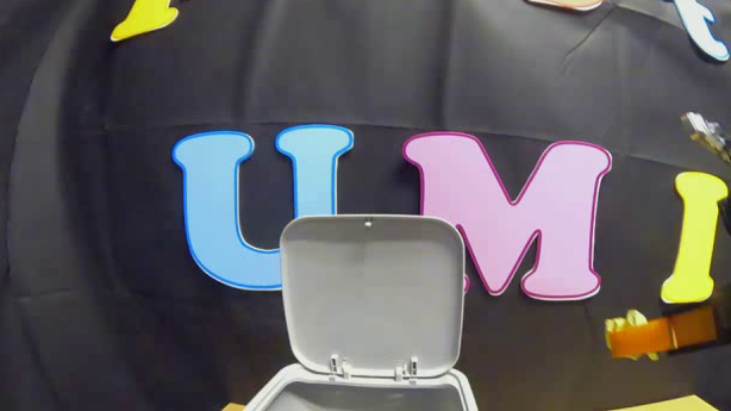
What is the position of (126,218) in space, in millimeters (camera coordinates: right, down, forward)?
(-509, 8, 692)

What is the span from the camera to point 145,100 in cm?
68.3

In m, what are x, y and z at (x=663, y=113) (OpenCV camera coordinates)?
(0.557, -0.233, 0.556)

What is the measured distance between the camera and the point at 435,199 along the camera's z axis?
614 millimetres

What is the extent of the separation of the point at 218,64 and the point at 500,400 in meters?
0.926

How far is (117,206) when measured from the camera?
694 millimetres

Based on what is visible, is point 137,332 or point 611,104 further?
point 137,332

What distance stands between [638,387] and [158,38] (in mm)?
1365

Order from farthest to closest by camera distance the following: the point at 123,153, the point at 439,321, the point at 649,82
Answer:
the point at 123,153, the point at 649,82, the point at 439,321

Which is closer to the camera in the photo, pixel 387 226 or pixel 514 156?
pixel 387 226

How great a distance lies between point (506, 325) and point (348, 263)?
14.73 inches

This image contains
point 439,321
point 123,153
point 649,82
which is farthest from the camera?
point 123,153

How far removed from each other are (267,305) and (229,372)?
0.688 feet

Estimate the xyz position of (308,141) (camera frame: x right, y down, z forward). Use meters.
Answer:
(-0.099, -0.125, 0.641)

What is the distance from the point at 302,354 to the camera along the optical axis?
406 mm

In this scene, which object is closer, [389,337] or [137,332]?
[389,337]

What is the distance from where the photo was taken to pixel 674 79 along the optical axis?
55.4 cm

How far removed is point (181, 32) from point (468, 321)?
893 millimetres

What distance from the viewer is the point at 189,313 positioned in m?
0.685

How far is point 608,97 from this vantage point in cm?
57.6

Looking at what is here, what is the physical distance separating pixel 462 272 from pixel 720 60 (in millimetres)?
870

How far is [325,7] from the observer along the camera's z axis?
2.173 feet

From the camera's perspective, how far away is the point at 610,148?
571 mm
